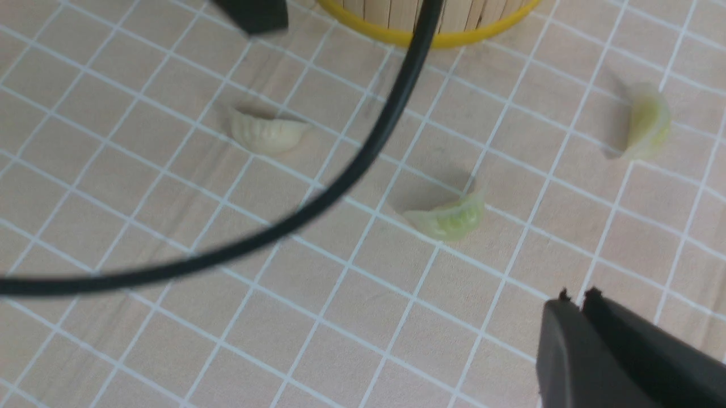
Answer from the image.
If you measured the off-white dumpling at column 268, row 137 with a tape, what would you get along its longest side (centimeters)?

Approximately 5cm.

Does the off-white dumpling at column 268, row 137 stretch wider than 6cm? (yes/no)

No.

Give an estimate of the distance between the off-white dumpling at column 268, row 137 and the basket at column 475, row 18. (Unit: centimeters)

Approximately 17cm.

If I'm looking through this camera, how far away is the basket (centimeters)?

Approximately 38cm.

